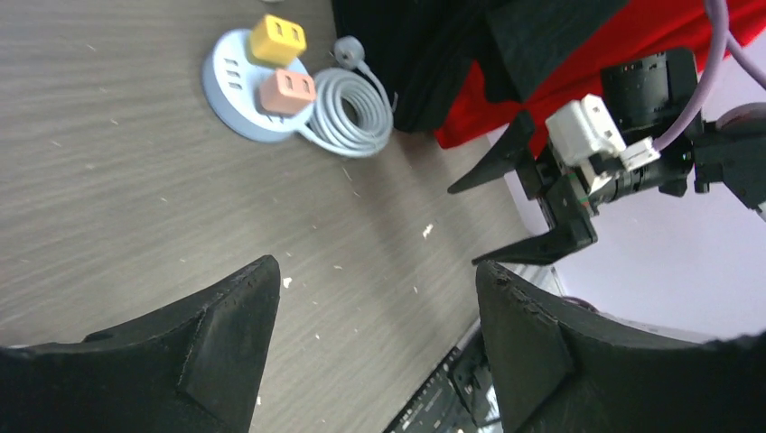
The yellow plug lies ahead of the gripper tips, along the gripper axis, by 11 in.
The side of the gripper that the yellow plug is on is the left.
